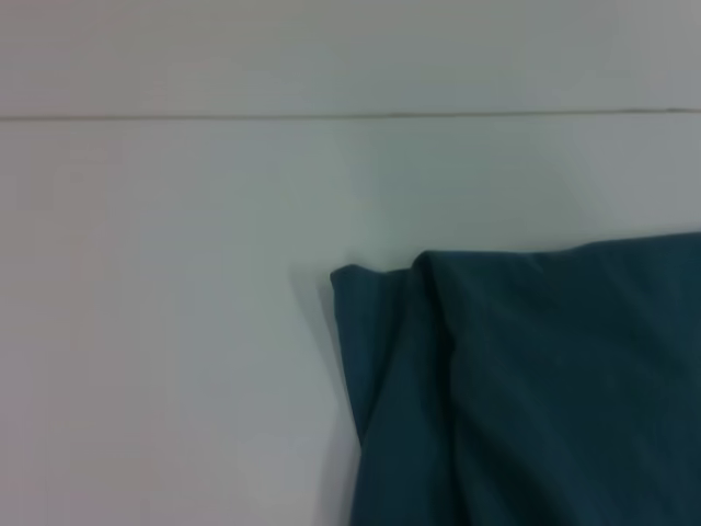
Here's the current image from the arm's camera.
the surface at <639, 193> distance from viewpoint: 34.9 cm
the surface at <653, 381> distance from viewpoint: 28.3 cm
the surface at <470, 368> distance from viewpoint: 26.8 cm
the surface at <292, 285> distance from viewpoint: 27.5 cm
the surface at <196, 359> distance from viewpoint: 24.9 cm
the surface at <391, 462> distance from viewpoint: 24.2 cm
